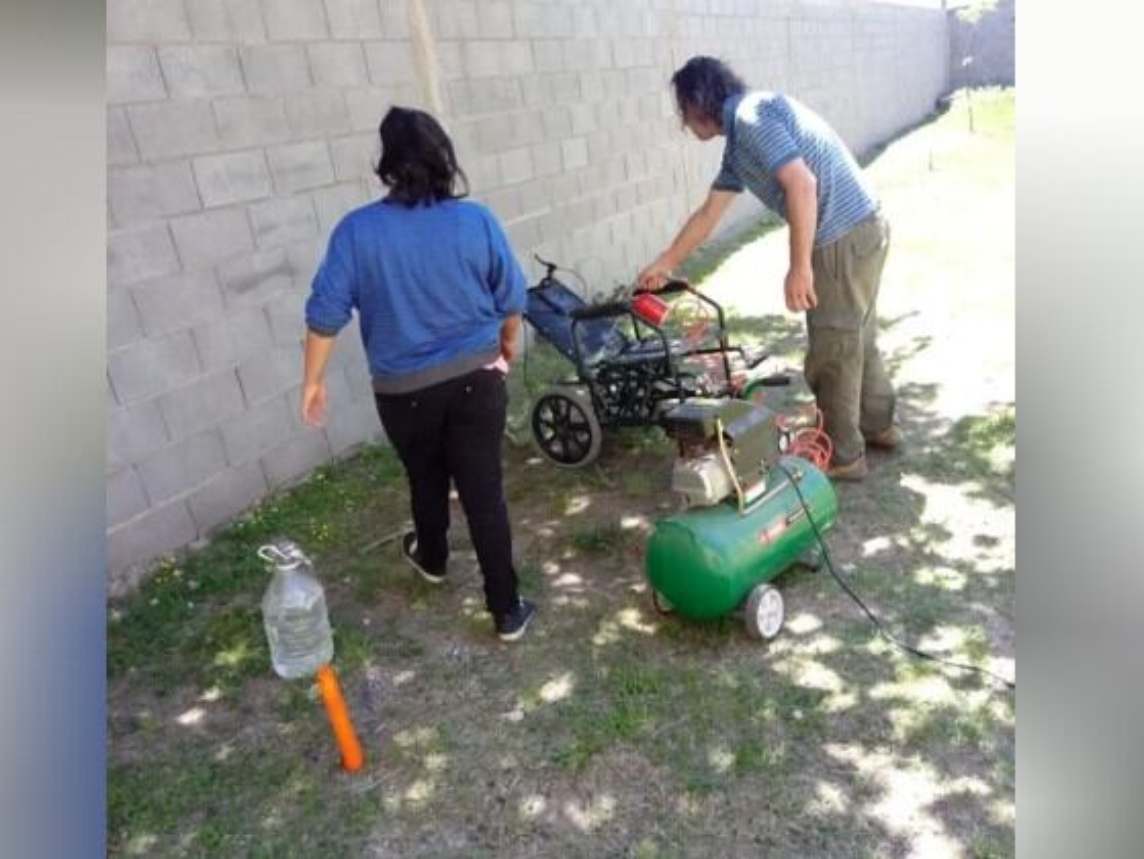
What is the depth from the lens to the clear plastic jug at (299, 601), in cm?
251.4
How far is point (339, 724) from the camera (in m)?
2.621
